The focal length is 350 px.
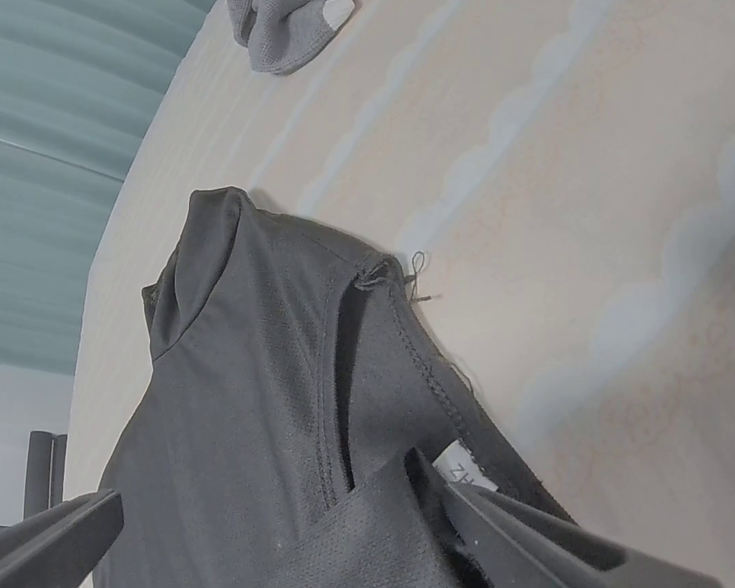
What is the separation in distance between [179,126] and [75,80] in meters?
0.95

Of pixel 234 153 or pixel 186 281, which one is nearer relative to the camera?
pixel 186 281

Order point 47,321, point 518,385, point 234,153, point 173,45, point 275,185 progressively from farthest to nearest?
point 47,321 → point 173,45 → point 234,153 → point 275,185 → point 518,385

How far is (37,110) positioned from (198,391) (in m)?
1.53

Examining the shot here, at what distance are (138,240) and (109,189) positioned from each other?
3.542 feet

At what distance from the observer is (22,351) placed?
153.1 cm

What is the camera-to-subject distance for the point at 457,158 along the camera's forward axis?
14.1 cm

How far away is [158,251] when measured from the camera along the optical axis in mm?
416

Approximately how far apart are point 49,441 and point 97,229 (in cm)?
145.0

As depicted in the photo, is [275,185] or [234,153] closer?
[275,185]

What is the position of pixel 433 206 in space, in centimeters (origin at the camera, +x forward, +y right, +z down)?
(14.4, 2.7, -3.5)

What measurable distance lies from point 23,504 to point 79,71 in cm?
233.8

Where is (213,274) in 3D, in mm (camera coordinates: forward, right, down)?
(240, -112, -15)

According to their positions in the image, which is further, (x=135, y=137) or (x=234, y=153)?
(x=135, y=137)

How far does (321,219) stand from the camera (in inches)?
7.41

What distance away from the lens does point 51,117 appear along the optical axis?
0.94 meters

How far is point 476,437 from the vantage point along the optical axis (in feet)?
0.35

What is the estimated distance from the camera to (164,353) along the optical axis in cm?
27.6

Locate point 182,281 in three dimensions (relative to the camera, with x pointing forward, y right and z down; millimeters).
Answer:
(267, -153, -12)

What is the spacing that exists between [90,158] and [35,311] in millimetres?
1061

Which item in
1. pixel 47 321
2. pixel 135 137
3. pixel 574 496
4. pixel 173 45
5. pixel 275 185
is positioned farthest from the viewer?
pixel 47 321

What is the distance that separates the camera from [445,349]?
126 millimetres

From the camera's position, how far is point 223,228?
9.25 inches
